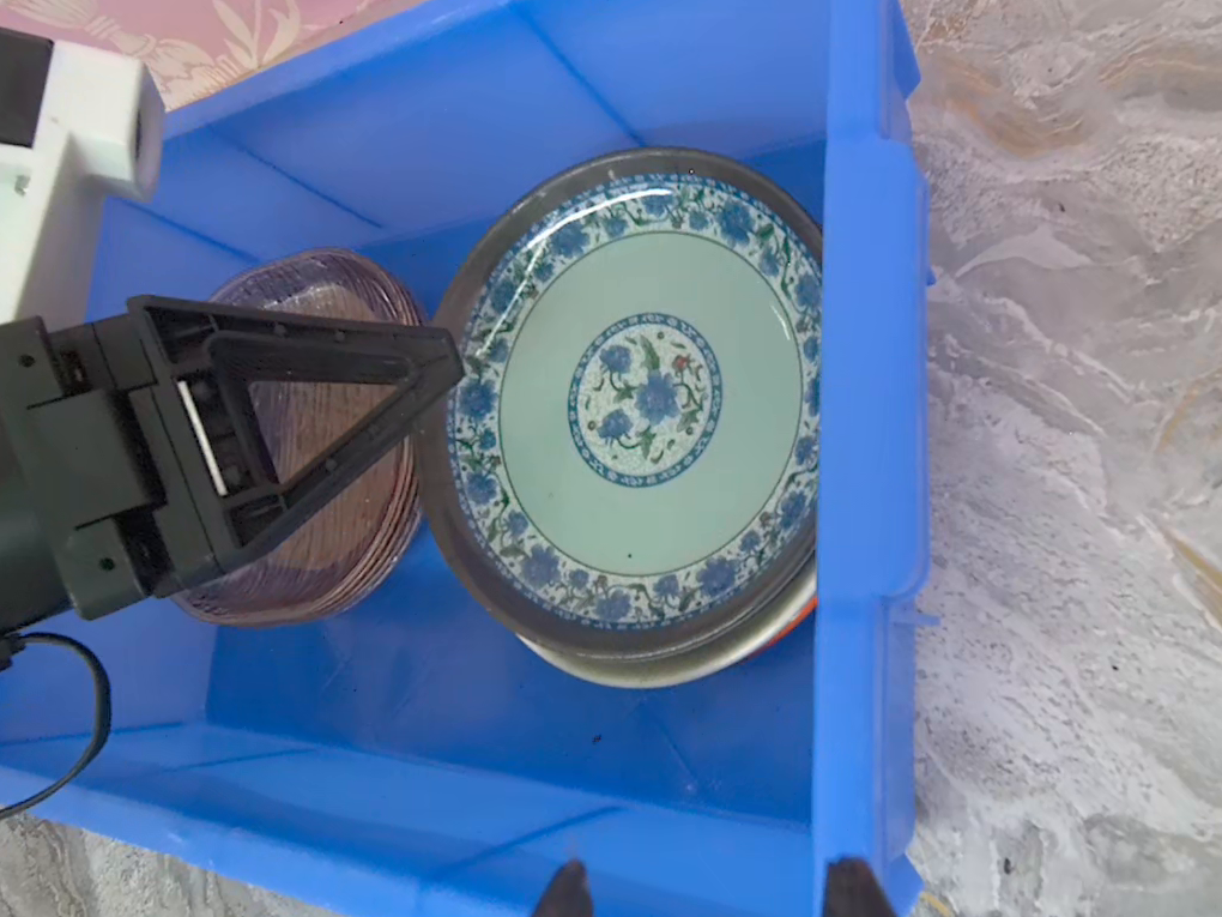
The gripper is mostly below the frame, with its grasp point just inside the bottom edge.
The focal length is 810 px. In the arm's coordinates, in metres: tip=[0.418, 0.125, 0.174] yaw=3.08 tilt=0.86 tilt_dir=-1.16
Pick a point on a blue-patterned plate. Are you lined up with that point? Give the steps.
Blue-patterned plate: at (621, 441)
Where the gripper would land if lowered vertically: (854, 827)
Gap right in the image ≈ -0.094 m
Gap up in the image ≈ 0.097 m
Image right, in the arm's axes = (cos(yaw), sin(yaw)) = (cos(3.08), sin(3.08)) = (-0.998, 0.062)
Image up, in the arm's axes = (-sin(yaw), cos(yaw)) = (-0.062, -0.998)
Move = gap right × image right + gap up × image up = -0.094 × (-0.998, 0.062) + 0.097 × (-0.062, -0.998) = (0.088, -0.103) m
Goal = tip + move = (0.418, 0.125) + (0.088, -0.103) = (0.506, 0.022) m
Distance to move = √(0.088² + (-0.103)²) = 0.135 m
Lined up (within 0.02 m)? 0.135 ≥ 0.02, so no
